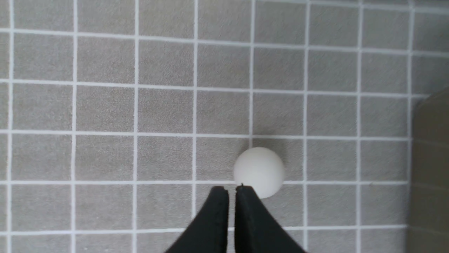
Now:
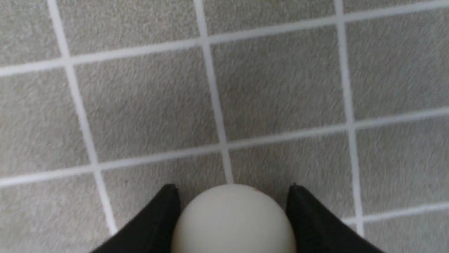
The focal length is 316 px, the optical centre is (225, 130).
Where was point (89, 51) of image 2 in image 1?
[204, 86]
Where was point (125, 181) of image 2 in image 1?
[205, 144]
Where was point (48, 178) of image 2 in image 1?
[172, 136]
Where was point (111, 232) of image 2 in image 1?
[193, 166]
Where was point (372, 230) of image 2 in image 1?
[309, 187]
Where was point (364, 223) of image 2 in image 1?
[306, 183]
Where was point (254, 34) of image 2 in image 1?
[270, 92]
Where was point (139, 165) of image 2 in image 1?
[212, 138]
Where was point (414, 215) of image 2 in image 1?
[328, 183]
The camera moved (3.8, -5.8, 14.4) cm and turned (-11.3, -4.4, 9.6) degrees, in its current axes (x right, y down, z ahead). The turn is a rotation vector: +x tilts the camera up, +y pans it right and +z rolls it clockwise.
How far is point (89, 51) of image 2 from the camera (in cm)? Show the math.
Same point in image 1: (204, 86)
Lens distortion: small
Corrected for the turn = (204, 86) rotated by (11.3, 4.4, -9.6) degrees = (215, 23)
Parallax in x = 215 - 89 = 126 px
Pixels from centre = 215 - 225 = -10 px
Depth = (focal length · move right - pixels from centre · move ahead) / parallax = (316 · 3.8 - (-10) · 14.4) / 126 = (1200.8 - (-144)) / 126 = 1344.8 / 126 = 10.7 cm
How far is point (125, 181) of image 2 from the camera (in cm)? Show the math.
Same point in image 1: (205, 144)
Lens distortion: small
Corrected for the turn = (205, 144) rotated by (11.3, 4.4, -9.6) degrees = (227, 83)
Parallax in x = 227 - 125 = 102 px
Pixels from centre = 227 - 225 = 2 px
Depth = (focal length · move right - pixels from centre · move ahead) / parallax = (316 · 3.8 - 2 · 14.4) / 102 = (1200.8 - 28.8) / 102 = 1172 / 102 = 11.5 cm
